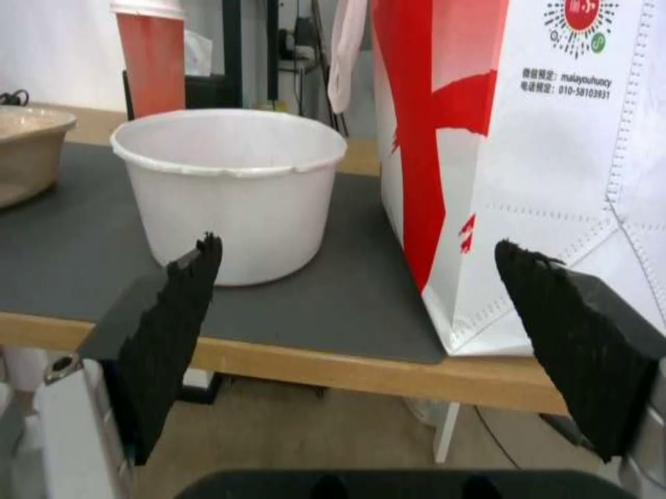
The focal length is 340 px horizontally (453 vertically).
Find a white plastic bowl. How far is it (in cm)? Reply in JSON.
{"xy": [228, 191], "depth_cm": 27.2}
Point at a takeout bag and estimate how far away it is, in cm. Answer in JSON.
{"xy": [527, 152], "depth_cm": 21.5}
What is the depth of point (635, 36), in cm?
19.4
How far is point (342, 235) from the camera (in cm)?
45.4
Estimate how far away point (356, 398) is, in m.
1.303
